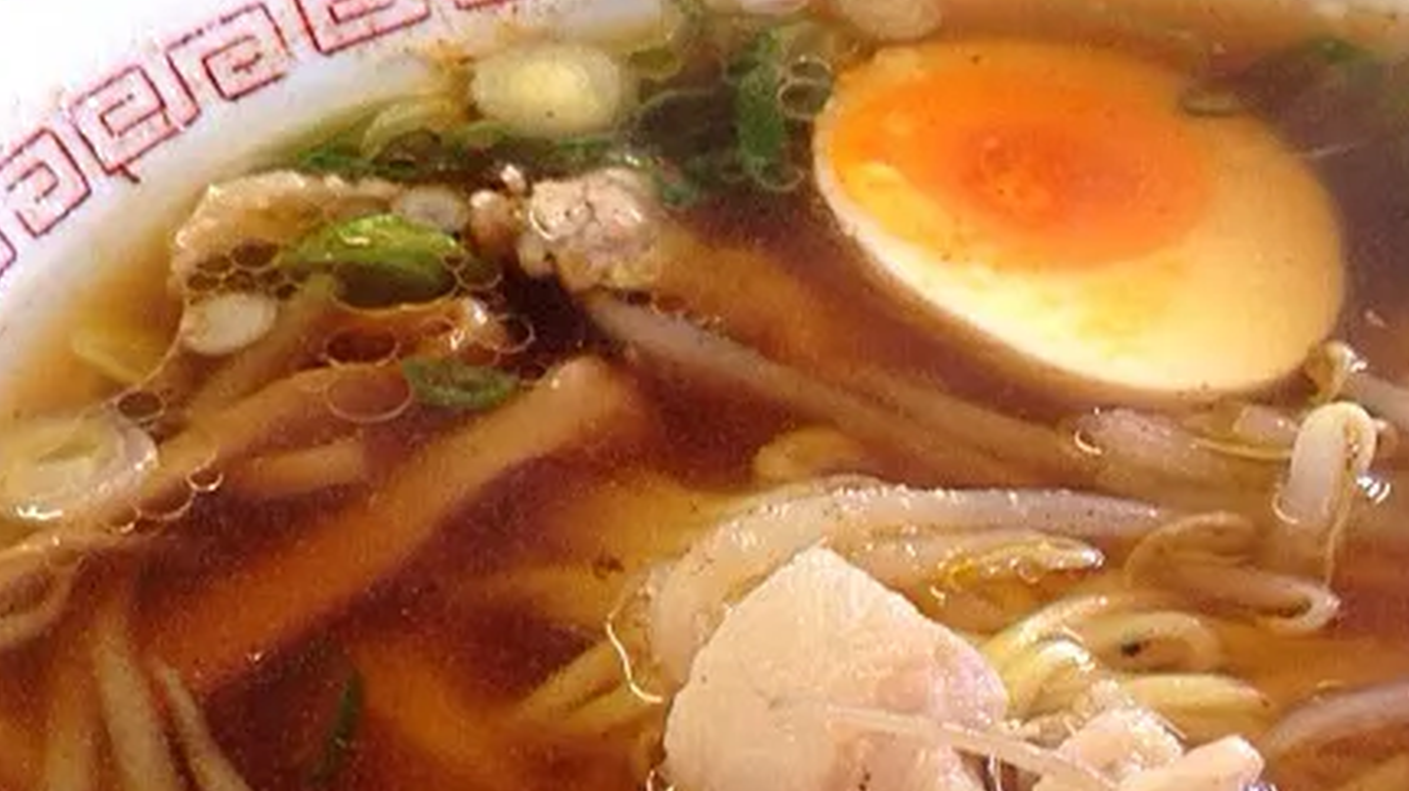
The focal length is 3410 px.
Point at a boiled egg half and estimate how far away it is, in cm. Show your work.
Location: (1083, 210)
Opposite edges: (822, 112), (1338, 315)
Span in pixels = √((1338 - 822)² + (315 - 112)²) = 554 px
True span ≈ 4.6 cm
Depth = focal length · true span / span in pixels = 3410 · 4.6 / 554 = 28.3 cm
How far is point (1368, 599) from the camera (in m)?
0.250
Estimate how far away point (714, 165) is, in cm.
28.9
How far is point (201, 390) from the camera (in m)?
0.268
